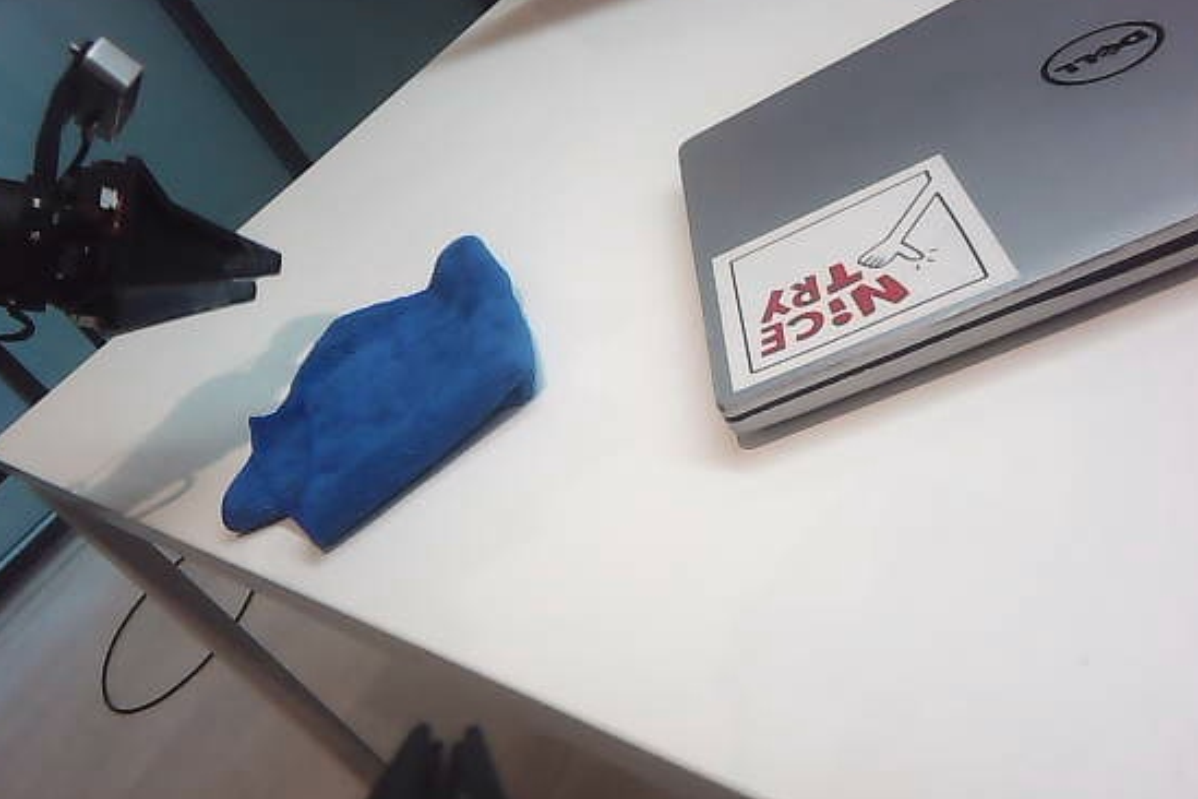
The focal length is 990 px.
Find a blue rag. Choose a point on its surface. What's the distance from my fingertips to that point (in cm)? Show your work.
Where the fingertips would meet: at (449, 769), depth ~ 9.6 cm
Blue rag: at (402, 376), depth ~ 49.7 cm
Ahead = object depth - fingertip depth = 49.7 - 9.6 = 40.1 cm
Right of the fingertips ~ -6.1 cm
Down from the fingertips ~ -4.0 cm
Straight-line distance = sqrt(ahead**2 + right**2 + down**2) = sqrt(40.1**2 + (-6.1)**2 + (-4.0)**2) = 40.8 cm
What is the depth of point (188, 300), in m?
0.526
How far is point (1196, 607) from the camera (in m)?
0.214
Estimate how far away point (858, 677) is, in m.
0.243
